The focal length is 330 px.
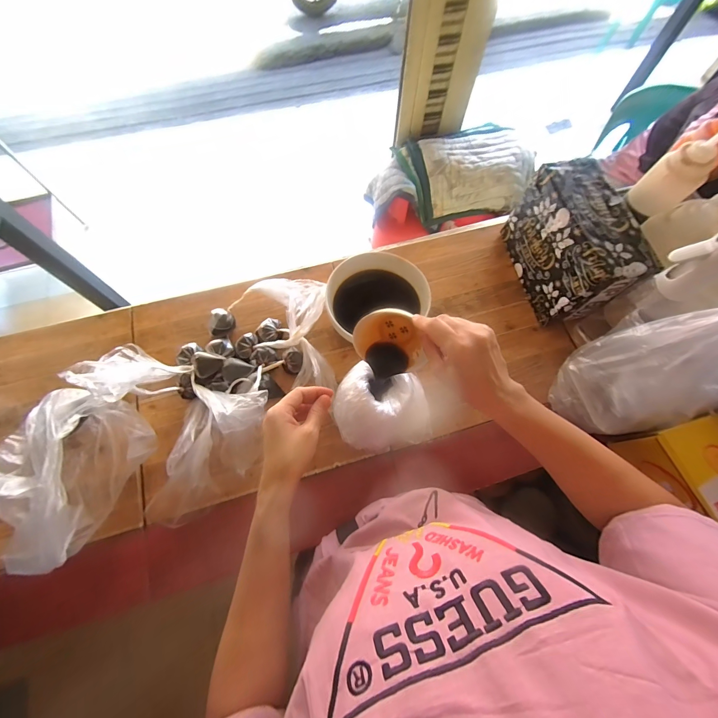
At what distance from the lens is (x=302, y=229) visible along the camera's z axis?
2.138 meters

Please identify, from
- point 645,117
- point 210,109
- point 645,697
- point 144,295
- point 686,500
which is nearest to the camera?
point 645,697

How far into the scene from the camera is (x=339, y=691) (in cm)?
19.9

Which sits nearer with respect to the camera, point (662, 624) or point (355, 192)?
point (662, 624)

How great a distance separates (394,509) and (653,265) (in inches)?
20.41

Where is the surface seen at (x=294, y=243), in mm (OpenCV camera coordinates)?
(-429, -766, 2179)

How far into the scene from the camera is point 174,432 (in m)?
0.552

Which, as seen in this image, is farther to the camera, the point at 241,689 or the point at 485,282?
the point at 485,282

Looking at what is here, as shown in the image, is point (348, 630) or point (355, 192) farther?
point (355, 192)

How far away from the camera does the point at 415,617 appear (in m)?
0.223

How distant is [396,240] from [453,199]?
24.8cm

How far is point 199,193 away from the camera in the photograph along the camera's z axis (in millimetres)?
1894

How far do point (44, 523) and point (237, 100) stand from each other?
2.717 meters

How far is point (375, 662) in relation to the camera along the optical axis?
0.204 metres

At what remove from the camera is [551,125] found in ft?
6.711

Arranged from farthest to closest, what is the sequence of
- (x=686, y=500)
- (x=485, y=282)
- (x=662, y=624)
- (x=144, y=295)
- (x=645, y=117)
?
(x=144, y=295) > (x=645, y=117) > (x=485, y=282) > (x=686, y=500) > (x=662, y=624)

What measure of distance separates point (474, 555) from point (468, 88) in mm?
1367

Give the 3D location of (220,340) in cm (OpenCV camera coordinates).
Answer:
(-24.1, -3.2, 57.0)

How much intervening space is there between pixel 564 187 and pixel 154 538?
847mm

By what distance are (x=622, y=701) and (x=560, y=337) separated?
23.07 inches

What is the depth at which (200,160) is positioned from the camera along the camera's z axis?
71.77 inches

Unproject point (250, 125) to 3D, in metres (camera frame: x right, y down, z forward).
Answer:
(-0.606, -1.301, 1.824)

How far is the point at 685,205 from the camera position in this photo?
0.499 meters
